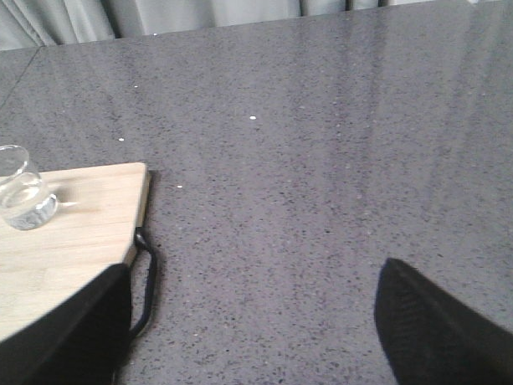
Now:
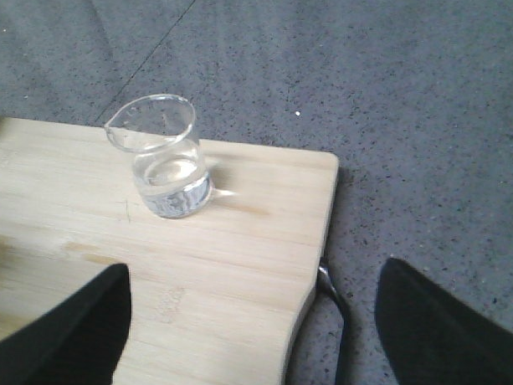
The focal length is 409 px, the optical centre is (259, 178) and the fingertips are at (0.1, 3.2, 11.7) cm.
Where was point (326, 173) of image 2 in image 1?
[138, 176]
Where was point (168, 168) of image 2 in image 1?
[19, 195]
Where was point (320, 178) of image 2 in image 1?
[134, 180]
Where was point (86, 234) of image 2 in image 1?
out of view
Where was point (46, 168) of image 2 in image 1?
out of view
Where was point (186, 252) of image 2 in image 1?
[44, 247]
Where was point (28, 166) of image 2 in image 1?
out of view
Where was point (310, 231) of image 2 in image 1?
[127, 213]
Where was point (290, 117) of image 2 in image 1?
[116, 143]
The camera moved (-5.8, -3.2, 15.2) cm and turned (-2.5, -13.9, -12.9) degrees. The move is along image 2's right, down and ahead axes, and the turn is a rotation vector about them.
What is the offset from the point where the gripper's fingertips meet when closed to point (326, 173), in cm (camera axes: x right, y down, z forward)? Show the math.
In image 1: (138, 176)
Lens distortion: small
Without the rotation = (138, 176) rotated by (2.5, 13.9, 12.9) degrees = (245, 144)
Shift in x = 245 - 326 = -81 px
Pixels from centre = 245 - 259 = -14 px
Depth = (focal length × move right - pixels from centre × move ahead) / shift = (409 × (-5.8) - (-14) × 15.2) / (-81) = (-2372.2 - (-212.8)) / (-81) = -2159.4 / (-81) = 26.7 cm
Right of the camera = (x - centre x) × depth / focal length = (326 - 259) × 26.7 / 409 = 4.4 cm
Down from the camera = (y - centre y) × depth / focal length = (173 - 178) × 26.7 / 409 = -0.3 cm
Offset = (right, down, depth) - fingertips = (4.4, -0.3, 26.7) - (0.1, 3.2, 11.7) = (4.3, -3.5, 15.0) cm
Is that point where the fingertips would close? no
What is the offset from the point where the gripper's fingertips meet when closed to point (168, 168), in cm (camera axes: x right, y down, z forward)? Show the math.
In image 1: (19, 195)
Lens distortion: small
Without the rotation = (19, 195) rotated by (2.5, 13.9, 12.9) degrees = (141, 138)
Shift in y = 138 - 168 = -30 px
Pixels from centre = 138 - 178 = -40 px
Depth = (focal length × move down - pixels from centre × move ahead) / shift = (409 × (-3.2) - (-40) × 15.2) / (-30) = (-1308.8 - (-608)) / (-30) = -700.8 / (-30) = 23.4 cm
Right of the camera = (x - centre x) × depth / focal length = (168 - 259) × 23.4 / 409 = -5.2 cm
Down from the camera = (y - centre y) × depth / focal length = (168 - 178) × 23.4 / 409 = -0.6 cm
Offset = (right, down, depth) - fingertips = (-5.2, -0.6, 23.4) - (0.1, 3.2, 11.7) = (-5.3, -3.8, 11.7) cm
Is that point where the fingertips would close? no
